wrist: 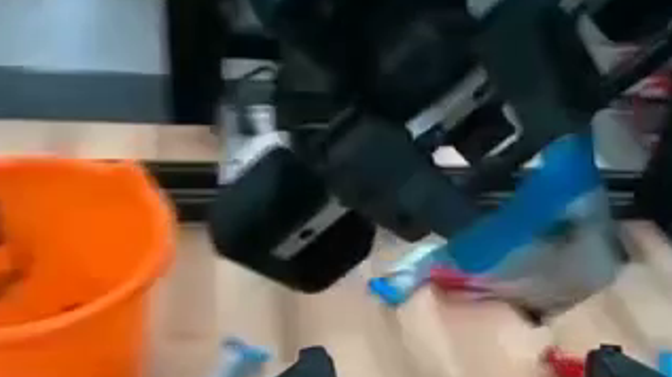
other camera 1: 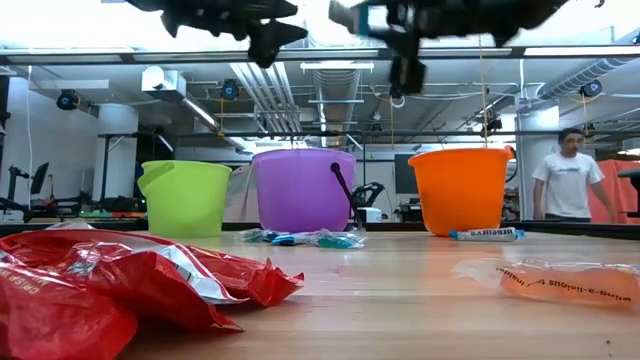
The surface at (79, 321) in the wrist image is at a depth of 335 mm.
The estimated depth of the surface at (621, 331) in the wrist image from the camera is 554 mm.
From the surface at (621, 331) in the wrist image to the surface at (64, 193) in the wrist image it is 441 mm.
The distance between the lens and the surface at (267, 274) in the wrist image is 256 mm.
